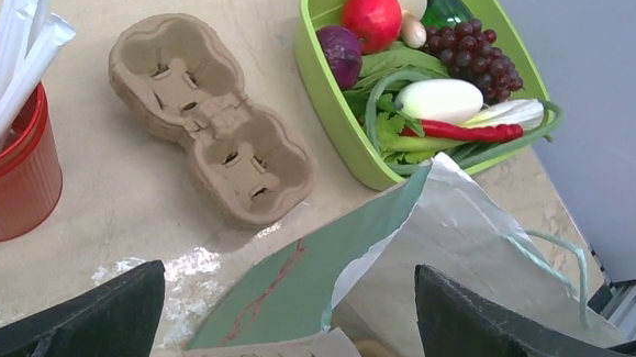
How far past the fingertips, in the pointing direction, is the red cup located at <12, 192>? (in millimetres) approximately 109 millimetres
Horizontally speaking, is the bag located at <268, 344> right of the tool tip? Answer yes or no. no
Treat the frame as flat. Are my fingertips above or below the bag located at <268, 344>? above
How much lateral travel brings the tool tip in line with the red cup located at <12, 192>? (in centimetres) left 18.5 centimetres
